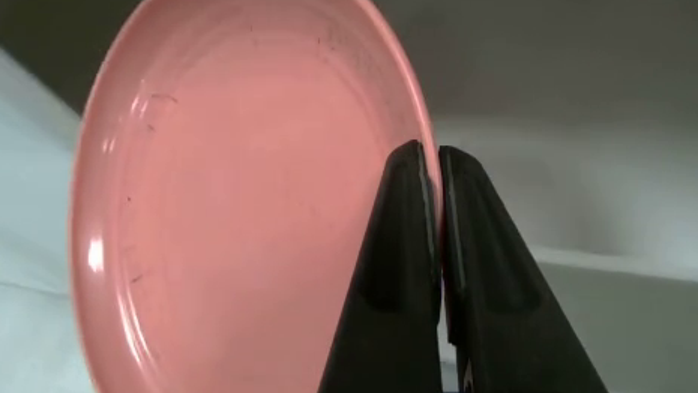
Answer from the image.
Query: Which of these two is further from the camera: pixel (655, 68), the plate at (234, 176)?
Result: pixel (655, 68)
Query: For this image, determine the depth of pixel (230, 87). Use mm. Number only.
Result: 182
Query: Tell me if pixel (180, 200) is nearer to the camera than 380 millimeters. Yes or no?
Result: Yes.
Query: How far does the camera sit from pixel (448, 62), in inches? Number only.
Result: 13.8
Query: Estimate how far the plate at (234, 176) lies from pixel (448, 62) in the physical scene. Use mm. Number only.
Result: 218
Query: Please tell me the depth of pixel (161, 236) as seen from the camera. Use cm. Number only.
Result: 21.1
